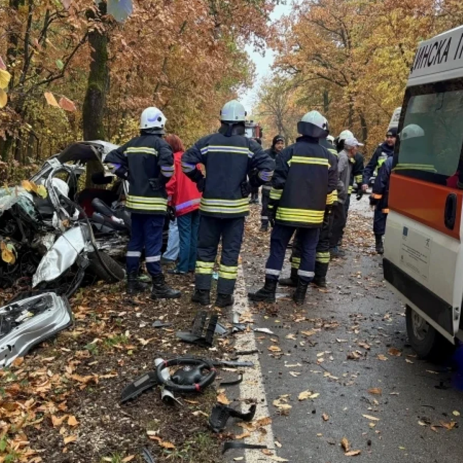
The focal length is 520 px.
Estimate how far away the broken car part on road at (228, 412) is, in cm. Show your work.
Endpoints: (209, 417), (253, 418)
Actual size: about 29.3 cm
Size in pixels = sqrt((253 - 209)^2 + (418 - 417)^2) = 44 px
Distance = focal length * actual size / size in pixels = 520 * 29.3 / 44 = 346.3 cm
